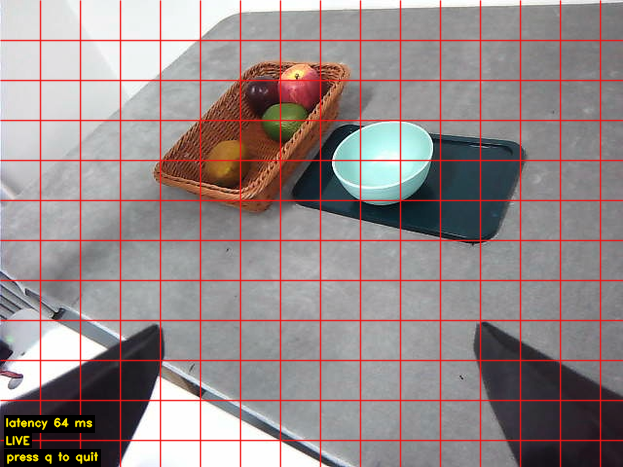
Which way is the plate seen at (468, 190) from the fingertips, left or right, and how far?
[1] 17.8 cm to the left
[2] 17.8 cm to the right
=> [2] 17.8 cm to the right
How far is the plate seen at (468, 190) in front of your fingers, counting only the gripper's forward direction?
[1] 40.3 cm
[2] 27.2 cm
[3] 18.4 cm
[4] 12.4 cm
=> [1] 40.3 cm
